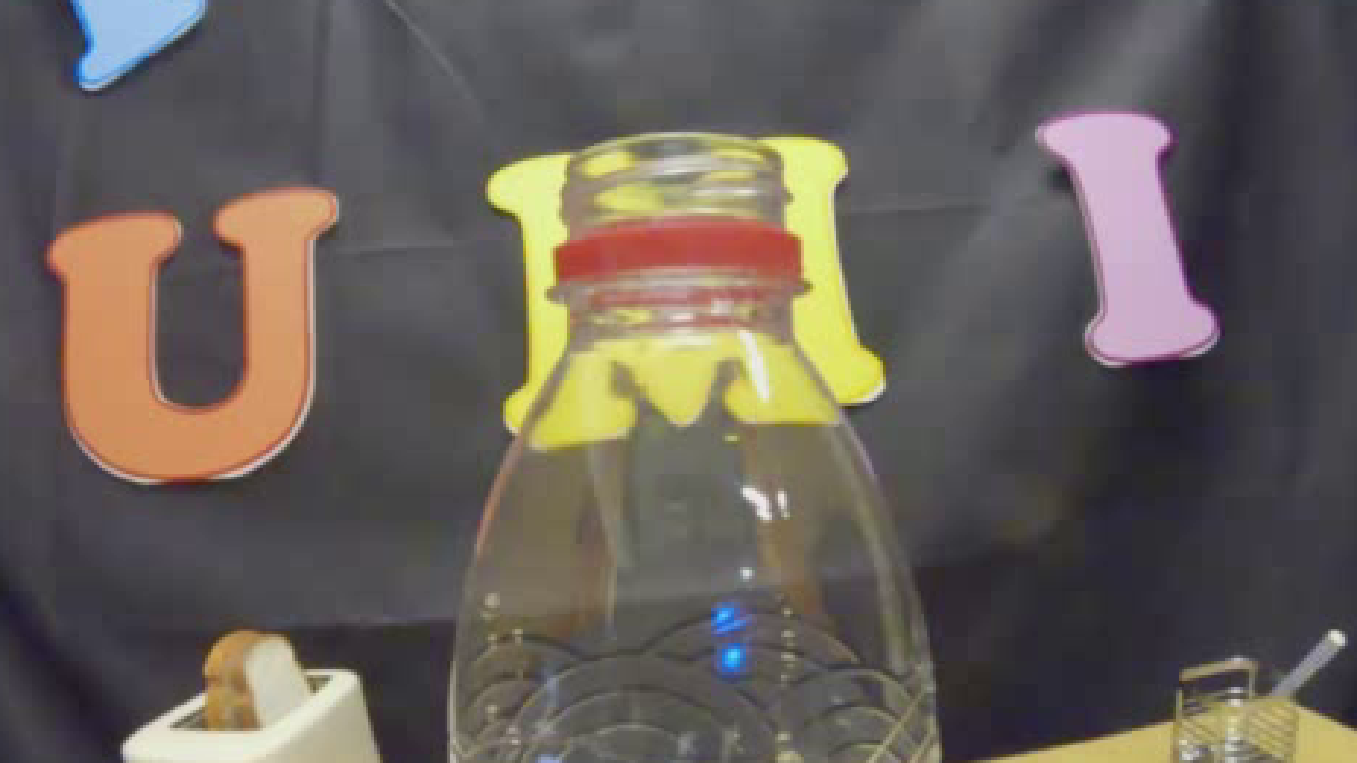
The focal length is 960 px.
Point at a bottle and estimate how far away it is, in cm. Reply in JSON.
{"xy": [697, 676], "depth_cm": 9.3}
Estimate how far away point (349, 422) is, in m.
0.822
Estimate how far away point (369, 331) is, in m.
0.832
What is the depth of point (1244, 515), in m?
0.864
